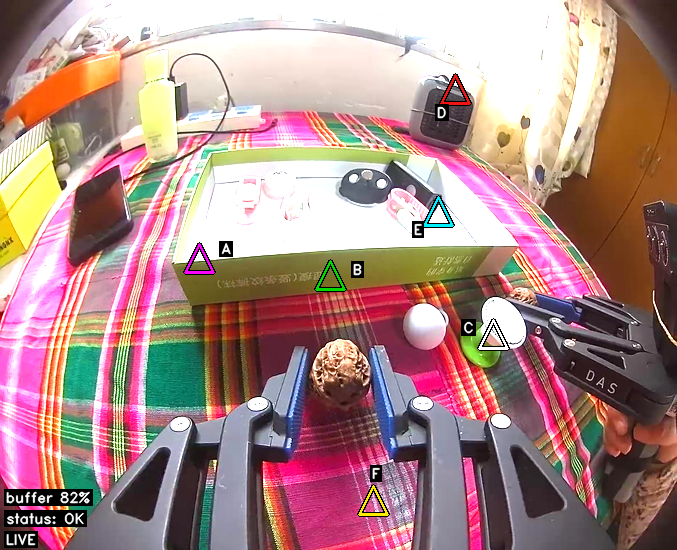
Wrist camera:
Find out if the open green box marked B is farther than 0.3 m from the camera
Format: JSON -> {"value": false}
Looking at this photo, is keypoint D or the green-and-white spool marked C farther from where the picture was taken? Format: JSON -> {"value": "keypoint D"}
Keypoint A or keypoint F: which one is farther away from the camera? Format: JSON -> {"value": "keypoint A"}
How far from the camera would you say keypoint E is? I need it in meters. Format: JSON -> {"value_m": 0.244}
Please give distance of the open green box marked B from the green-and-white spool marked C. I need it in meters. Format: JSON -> {"value_m": 0.097}
